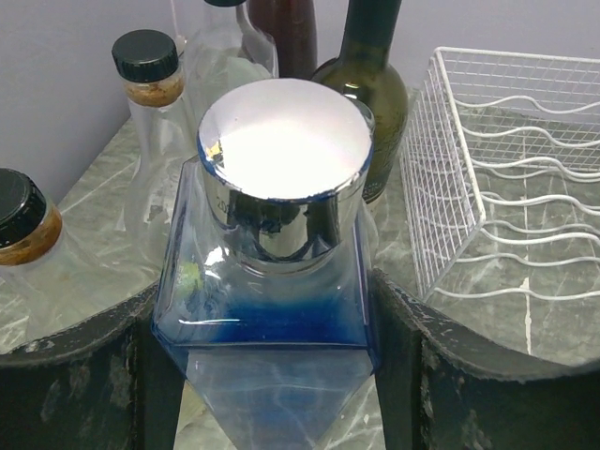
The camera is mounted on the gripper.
Of the two objects the red bottle @ [281, 18] and the dark green wine bottle @ [359, 74], which is at the greater distance from the gripper's fingertips?
the red bottle
With the rack @ [511, 189] as the goal, is the required motion of the red bottle @ [281, 18] to the left or to the right in the image?
right
Is 160 mm of forward travel too little to carry the fingertips to the point where they line up with the rack @ [511, 189]? Answer yes or no.
yes
